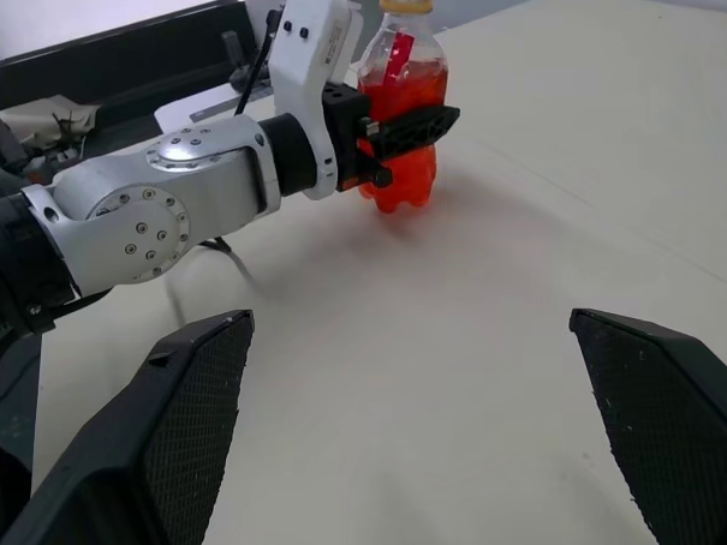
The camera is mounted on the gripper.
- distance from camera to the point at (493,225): 37.6 cm
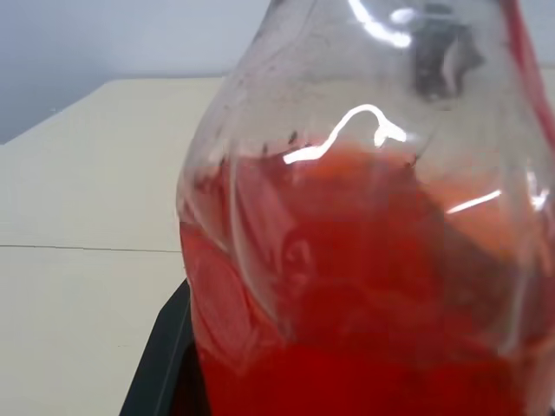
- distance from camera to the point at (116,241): 27.4 cm
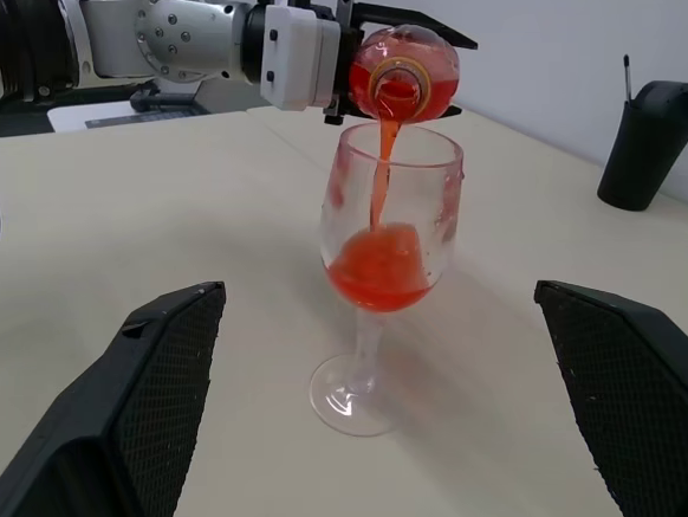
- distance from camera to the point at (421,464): 28.7 cm
